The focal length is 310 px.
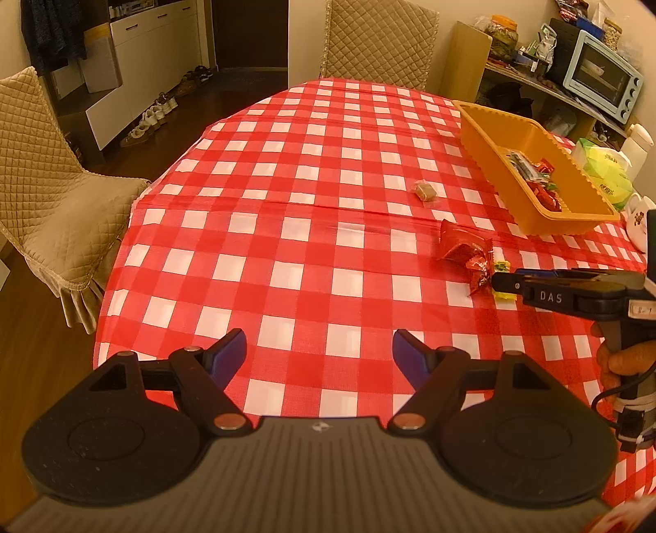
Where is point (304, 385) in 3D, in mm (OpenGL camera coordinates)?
(-13, -96, -220)

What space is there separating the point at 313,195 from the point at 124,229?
0.769 m

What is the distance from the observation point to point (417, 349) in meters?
0.109

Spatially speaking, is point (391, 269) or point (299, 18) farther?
point (299, 18)

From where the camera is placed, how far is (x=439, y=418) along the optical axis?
6.1 cm

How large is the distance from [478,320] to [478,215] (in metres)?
0.154

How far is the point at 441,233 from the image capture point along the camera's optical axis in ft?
0.981

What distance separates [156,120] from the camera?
6.134 ft

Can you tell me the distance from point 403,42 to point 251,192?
3.402 feet

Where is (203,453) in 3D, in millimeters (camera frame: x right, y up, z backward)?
(-23, -39, -49)

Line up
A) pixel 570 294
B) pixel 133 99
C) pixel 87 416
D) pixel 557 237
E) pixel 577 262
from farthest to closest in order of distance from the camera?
pixel 133 99
pixel 557 237
pixel 577 262
pixel 570 294
pixel 87 416

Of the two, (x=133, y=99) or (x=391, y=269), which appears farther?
(x=133, y=99)

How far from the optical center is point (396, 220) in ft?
1.066

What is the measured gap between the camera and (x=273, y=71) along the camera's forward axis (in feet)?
8.523

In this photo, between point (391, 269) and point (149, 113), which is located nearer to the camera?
point (391, 269)

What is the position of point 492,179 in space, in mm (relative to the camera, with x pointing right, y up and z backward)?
(249, 116, -384)

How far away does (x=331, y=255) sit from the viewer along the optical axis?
0.970ft

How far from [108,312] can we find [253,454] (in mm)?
283

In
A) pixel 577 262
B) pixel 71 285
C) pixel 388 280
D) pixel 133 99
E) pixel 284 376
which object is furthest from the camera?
pixel 133 99

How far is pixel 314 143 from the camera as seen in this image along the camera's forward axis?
419mm

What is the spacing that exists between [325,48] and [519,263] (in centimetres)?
108.0

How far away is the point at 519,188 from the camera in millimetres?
313

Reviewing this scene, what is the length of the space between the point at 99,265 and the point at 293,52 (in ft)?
3.986
